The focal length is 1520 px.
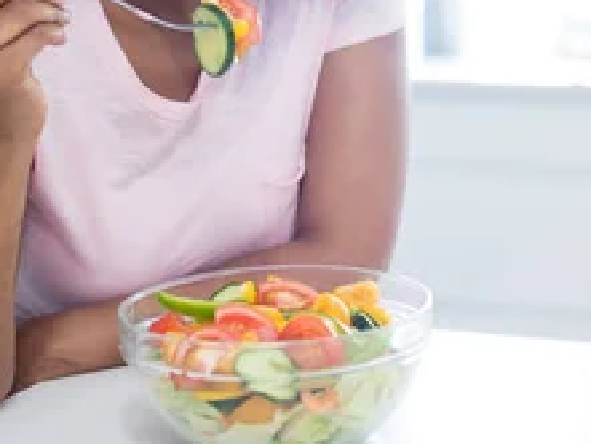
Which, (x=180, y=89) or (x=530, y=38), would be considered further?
(x=530, y=38)

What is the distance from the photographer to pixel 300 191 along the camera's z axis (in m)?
1.50

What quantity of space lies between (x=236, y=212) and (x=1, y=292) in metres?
0.31

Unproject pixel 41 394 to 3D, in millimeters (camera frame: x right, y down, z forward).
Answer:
(-192, 131, 1216)

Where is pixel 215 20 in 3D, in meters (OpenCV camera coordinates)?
(-0.06, -0.16, 1.24)

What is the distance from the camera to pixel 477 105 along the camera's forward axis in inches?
115

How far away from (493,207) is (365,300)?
75.1 inches

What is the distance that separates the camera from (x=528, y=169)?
9.56ft

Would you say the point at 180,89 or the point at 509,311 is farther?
the point at 509,311

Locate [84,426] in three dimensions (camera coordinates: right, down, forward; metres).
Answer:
(-0.15, 0.14, 1.12)

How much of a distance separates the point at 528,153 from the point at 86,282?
1.62 m

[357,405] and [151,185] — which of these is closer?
[357,405]

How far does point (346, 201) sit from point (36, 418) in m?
0.44

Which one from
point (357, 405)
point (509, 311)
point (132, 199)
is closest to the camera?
point (357, 405)

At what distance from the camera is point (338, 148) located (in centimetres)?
148

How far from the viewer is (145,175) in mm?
1404

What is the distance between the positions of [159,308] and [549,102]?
6.02 feet

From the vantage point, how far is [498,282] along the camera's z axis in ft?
9.75

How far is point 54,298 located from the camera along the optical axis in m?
1.45

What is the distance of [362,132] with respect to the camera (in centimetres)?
149

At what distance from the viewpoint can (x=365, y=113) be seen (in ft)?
4.91

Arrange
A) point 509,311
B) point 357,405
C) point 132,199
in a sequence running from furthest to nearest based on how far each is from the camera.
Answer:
point 509,311, point 132,199, point 357,405

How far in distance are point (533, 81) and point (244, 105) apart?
5.02ft
